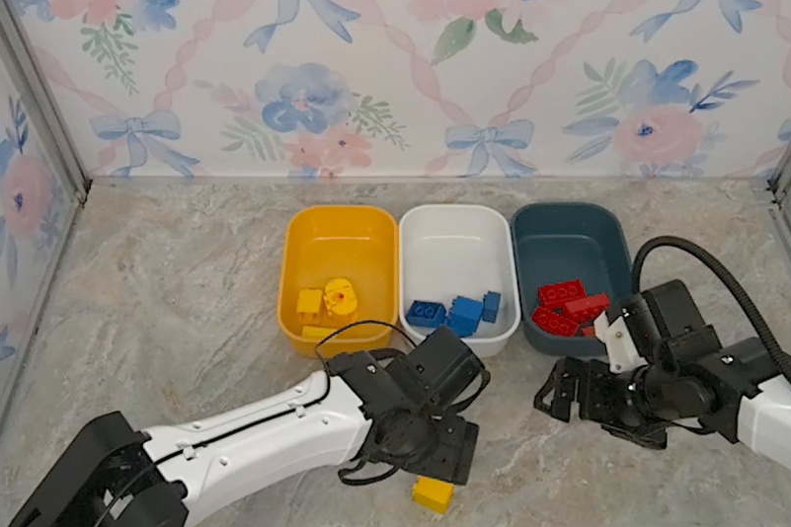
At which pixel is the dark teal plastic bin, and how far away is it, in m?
(585, 244), 1.134 m
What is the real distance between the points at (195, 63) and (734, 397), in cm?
85.6
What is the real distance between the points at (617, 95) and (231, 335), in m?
0.692
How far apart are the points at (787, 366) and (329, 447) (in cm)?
37.2
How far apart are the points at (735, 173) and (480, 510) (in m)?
0.757
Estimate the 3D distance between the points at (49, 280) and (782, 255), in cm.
115.0
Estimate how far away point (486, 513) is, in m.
0.888
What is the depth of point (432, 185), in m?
1.235
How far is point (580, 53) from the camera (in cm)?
108.3
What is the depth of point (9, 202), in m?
1.069
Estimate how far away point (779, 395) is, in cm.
56.8
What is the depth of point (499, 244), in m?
1.098
